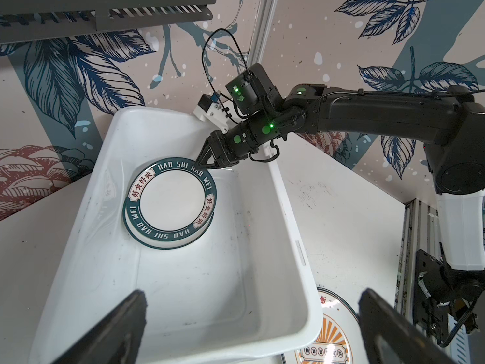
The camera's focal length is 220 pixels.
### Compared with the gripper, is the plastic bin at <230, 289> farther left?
Yes

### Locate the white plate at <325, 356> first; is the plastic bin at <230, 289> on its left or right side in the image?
Left

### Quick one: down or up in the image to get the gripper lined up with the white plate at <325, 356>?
Down

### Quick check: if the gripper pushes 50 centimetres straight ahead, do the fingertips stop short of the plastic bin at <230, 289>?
No

